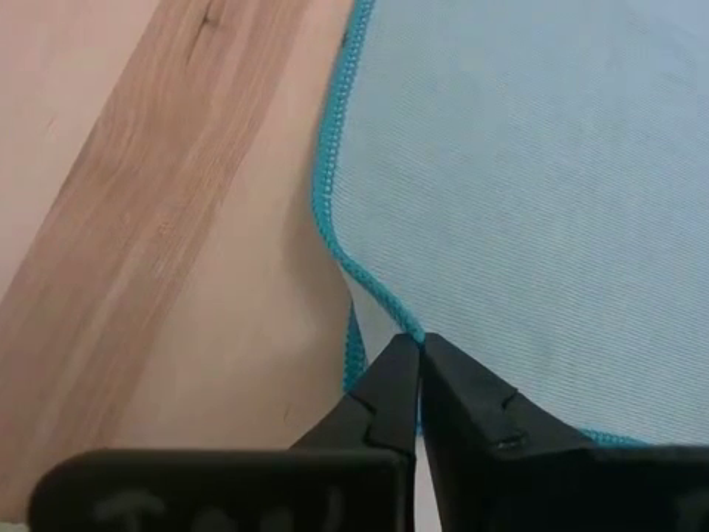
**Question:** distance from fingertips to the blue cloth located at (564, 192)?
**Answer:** Around 9.6cm.

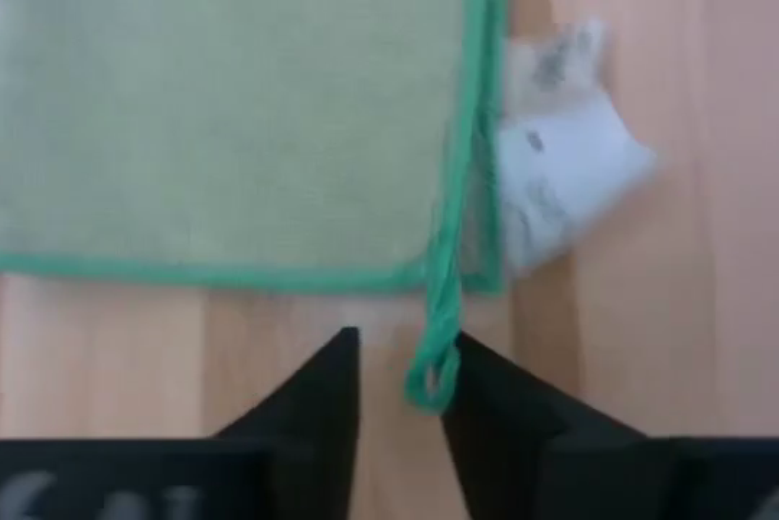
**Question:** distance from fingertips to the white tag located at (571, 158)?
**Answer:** Around 6.2cm.

